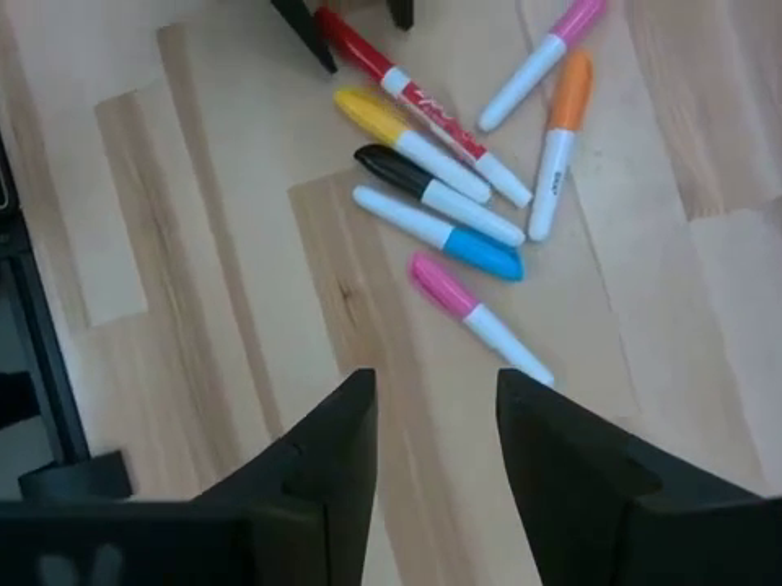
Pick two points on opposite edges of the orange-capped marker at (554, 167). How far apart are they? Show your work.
Real span ≈ 8.9 cm
Opposite edges: (536, 240), (583, 51)
Apparent span = sqrt((583 - 536)^2 + (240 - 51)^2) = 195 px
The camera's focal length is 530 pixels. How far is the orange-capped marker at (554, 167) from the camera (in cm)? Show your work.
Distance = focal length * real span / apparent span = 530 * 8.9 / 195 = 24.2 cm
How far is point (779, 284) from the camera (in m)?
0.24
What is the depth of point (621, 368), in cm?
24.8
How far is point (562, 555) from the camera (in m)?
0.07
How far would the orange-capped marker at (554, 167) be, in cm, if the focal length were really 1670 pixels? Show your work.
Distance = focal length * real span / apparent span = 1670 * 8.9 / 195 = 76.2 cm
